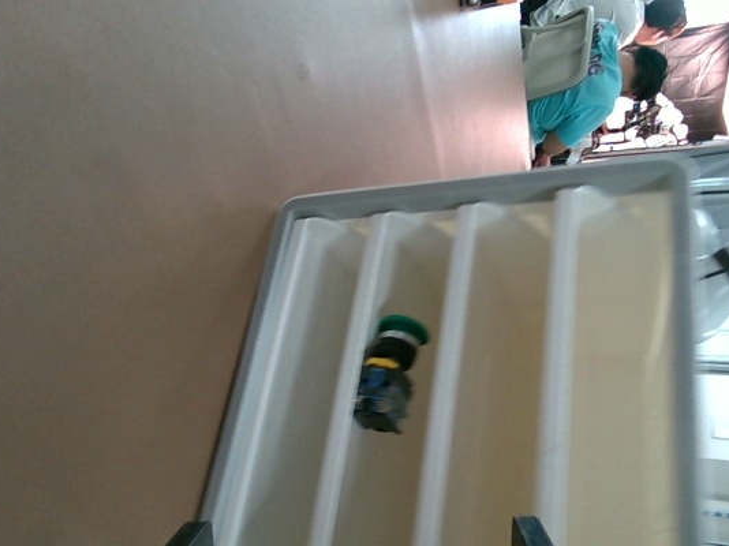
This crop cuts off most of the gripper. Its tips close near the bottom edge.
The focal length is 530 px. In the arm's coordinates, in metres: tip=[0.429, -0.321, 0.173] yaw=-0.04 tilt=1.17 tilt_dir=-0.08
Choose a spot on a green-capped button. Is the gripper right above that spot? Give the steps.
Green-capped button: at (391, 373)
Where the gripper would land: (3, 460)
Gap right in the picture ≈ 0.185 m
Gap up in the picture ≈ 0.011 m
Picture right, in the arm's axes = (cos(yaw), sin(yaw)) = (cos(-0.04), sin(-0.04)) = (0.999, -0.040)
Picture up, in the arm's axes = (-sin(yaw), cos(yaw)) = (0.040, 0.999)
Move = gap right × picture right + gap up × picture up = 0.185 × (0.999, -0.040) + 0.011 × (0.040, 0.999) = (0.185, 0.004) m
Target = tip + move = (0.429, -0.321) + (0.185, 0.004) = (0.614, -0.317) m
Length of the move = √(0.185² + 0.004²) = 0.185 m
Lined up (within 0.02 m)? 0.185 ≥ 0.02, so no
